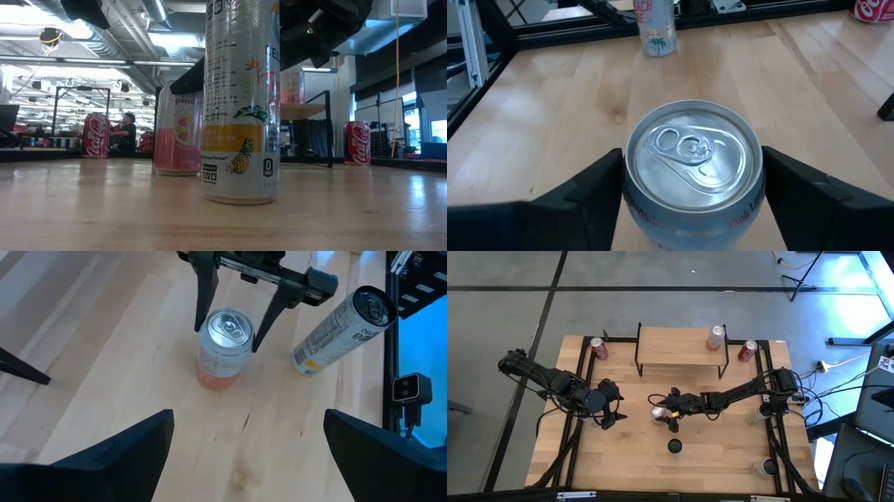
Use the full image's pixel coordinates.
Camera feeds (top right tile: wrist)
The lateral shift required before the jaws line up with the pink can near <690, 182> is 0.2 cm to the left.
